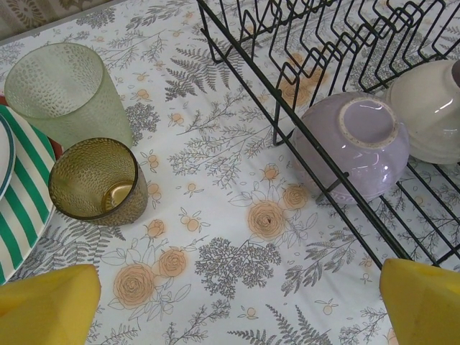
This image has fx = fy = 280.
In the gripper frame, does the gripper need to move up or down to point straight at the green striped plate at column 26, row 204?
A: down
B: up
A: down
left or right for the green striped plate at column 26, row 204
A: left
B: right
A: left
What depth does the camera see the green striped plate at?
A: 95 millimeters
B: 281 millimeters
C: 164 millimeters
B: 281 millimeters
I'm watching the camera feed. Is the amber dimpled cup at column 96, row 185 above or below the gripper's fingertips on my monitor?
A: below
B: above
B: above
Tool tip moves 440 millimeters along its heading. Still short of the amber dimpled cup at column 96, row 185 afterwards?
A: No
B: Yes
A: No
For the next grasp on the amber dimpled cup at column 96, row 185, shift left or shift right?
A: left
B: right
A: left
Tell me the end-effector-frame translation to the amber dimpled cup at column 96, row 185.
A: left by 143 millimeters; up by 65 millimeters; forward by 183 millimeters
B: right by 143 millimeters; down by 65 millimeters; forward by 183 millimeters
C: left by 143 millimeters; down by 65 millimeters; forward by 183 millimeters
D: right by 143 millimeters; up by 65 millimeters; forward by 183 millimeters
C: left by 143 millimeters; down by 65 millimeters; forward by 183 millimeters
